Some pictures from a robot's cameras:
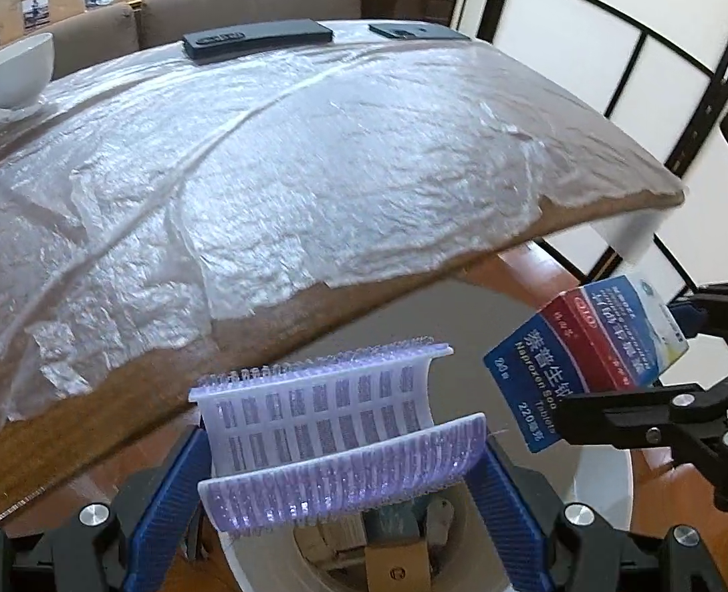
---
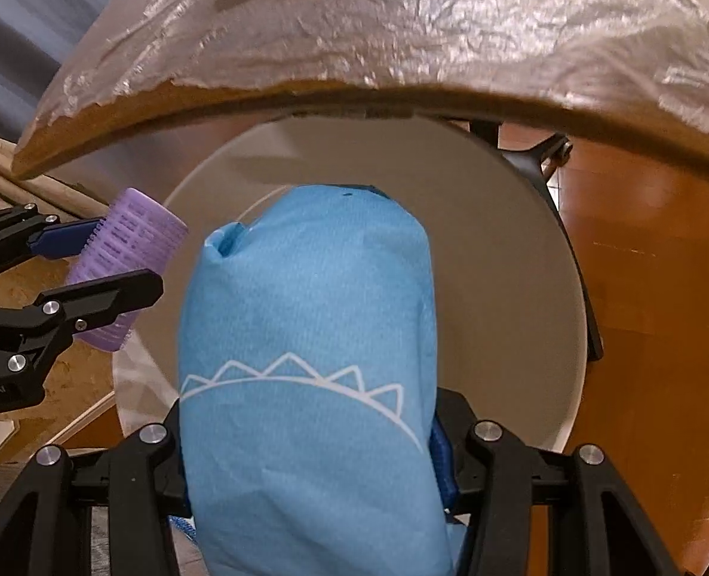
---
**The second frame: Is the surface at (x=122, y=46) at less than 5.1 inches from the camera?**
no

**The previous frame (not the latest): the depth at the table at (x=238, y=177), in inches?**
8.5

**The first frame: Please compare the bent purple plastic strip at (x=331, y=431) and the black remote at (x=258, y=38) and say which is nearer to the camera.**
bent purple plastic strip

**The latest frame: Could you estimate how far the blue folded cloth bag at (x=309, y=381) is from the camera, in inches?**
2.7

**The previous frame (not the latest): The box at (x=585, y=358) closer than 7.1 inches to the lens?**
yes

